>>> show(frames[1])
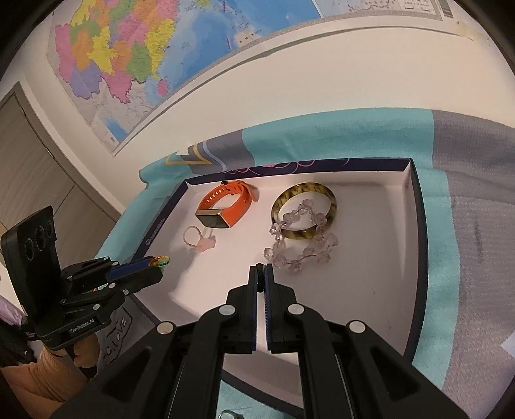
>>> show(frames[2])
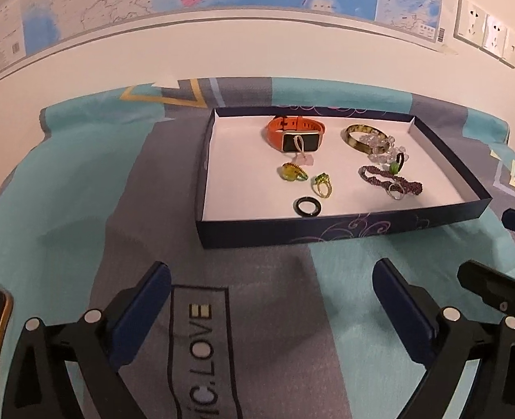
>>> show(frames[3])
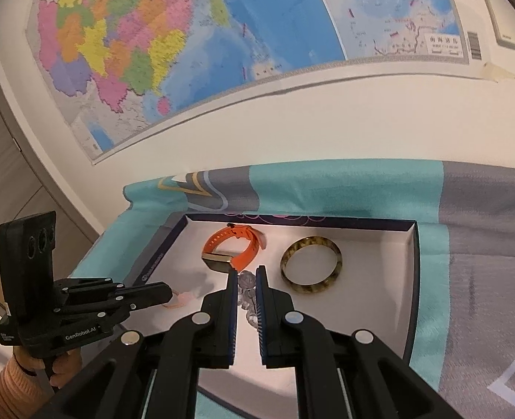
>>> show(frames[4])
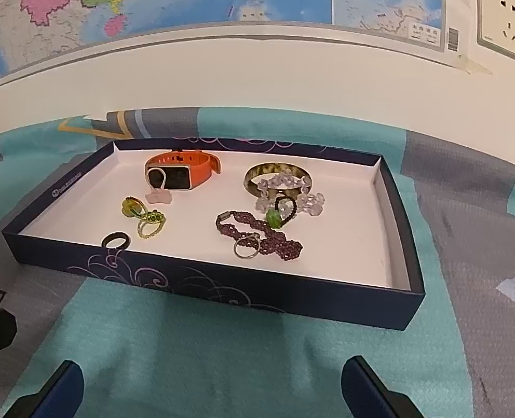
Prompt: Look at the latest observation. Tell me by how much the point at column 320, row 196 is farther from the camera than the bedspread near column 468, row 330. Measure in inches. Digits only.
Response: 4.0

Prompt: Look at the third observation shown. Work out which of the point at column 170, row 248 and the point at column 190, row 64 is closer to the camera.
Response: point at column 190, row 64

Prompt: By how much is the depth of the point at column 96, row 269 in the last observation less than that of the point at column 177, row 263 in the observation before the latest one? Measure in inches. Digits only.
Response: 3.8

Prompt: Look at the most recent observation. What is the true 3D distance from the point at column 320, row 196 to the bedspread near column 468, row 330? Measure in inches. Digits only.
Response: 6.1

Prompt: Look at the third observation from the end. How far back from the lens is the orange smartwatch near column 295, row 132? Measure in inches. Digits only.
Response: 10.0

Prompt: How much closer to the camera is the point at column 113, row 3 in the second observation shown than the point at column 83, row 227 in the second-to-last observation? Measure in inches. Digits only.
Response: 35.9

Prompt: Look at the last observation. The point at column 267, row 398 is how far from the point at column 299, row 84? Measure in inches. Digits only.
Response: 13.3

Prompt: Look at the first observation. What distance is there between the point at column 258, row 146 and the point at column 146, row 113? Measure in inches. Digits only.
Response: 10.9

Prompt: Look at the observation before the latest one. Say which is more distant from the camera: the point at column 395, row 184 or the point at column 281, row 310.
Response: point at column 395, row 184

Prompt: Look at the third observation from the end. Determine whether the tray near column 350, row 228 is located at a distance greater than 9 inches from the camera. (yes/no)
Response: no

